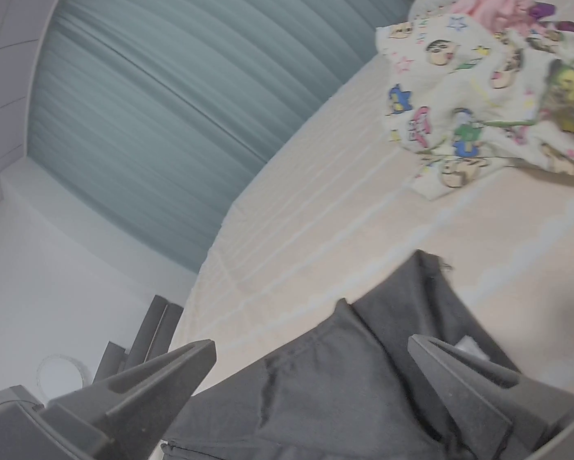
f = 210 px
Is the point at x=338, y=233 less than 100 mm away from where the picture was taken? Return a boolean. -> False
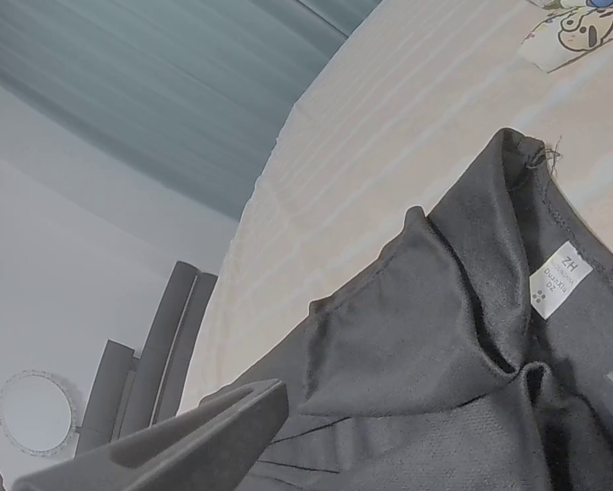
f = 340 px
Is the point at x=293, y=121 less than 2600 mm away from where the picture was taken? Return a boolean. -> True
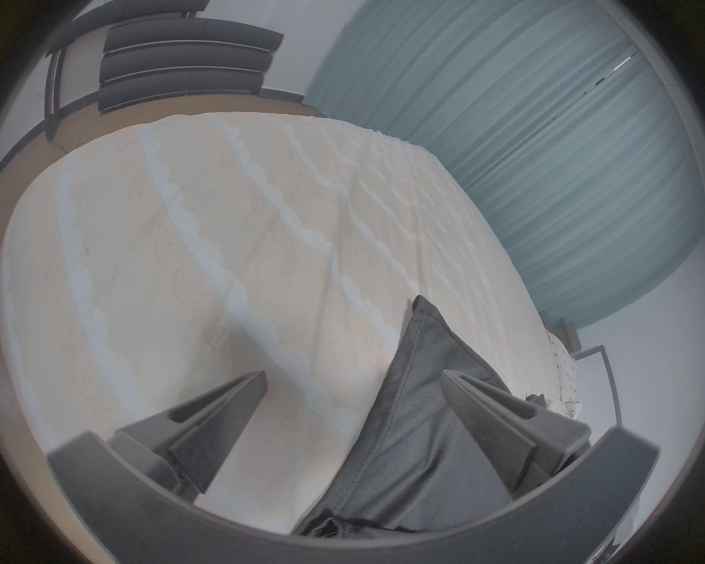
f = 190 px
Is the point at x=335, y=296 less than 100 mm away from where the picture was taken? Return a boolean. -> False
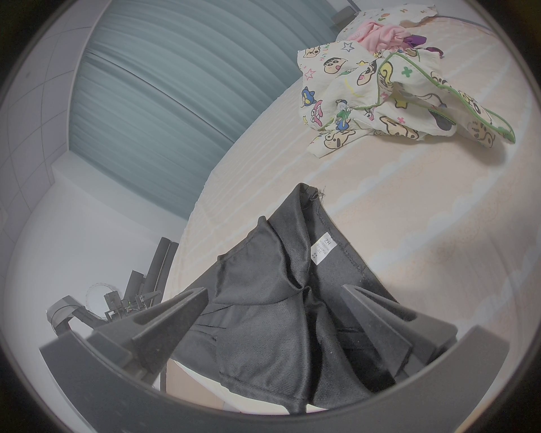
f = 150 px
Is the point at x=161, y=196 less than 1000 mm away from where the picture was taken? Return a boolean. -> False
